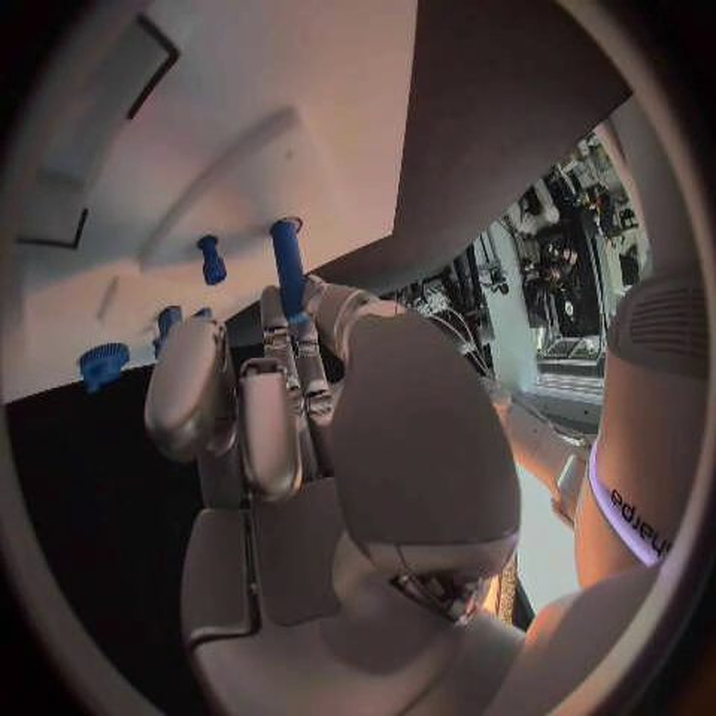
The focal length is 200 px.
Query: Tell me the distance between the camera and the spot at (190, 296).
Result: around 13.1 cm
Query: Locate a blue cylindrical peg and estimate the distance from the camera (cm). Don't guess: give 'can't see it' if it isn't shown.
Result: (288, 269), 11.0 cm
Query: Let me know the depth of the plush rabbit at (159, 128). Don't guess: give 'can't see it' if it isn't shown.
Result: can't see it
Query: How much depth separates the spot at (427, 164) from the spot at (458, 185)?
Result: around 3.5 cm
